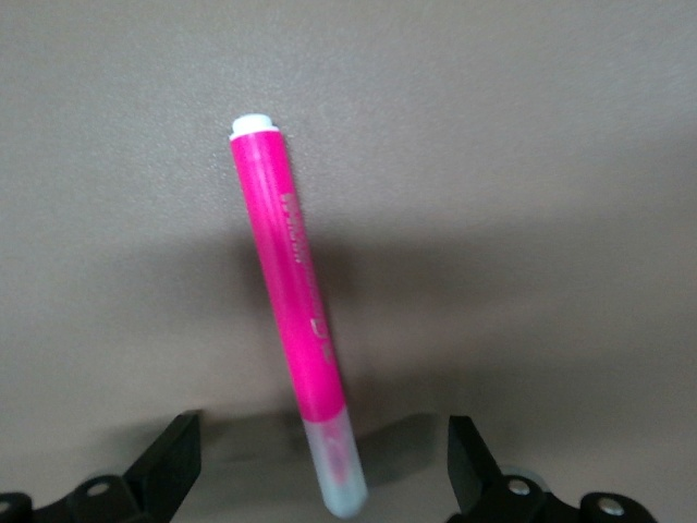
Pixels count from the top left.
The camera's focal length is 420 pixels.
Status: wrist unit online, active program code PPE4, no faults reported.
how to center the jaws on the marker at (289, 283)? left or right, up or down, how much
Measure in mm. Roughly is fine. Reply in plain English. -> It needs 8 millimetres left and 60 millimetres up.
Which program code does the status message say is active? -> PPE4
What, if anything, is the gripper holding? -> Nothing
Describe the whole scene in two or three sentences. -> A bright pink marker with a pale, translucent cap and a white end lies at a slant on a plain greyish surface. Two black gripper fingers reach in from the bottom corners, and soft shadows fall across the surface.
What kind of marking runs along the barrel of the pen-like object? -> Faint, pale lettering
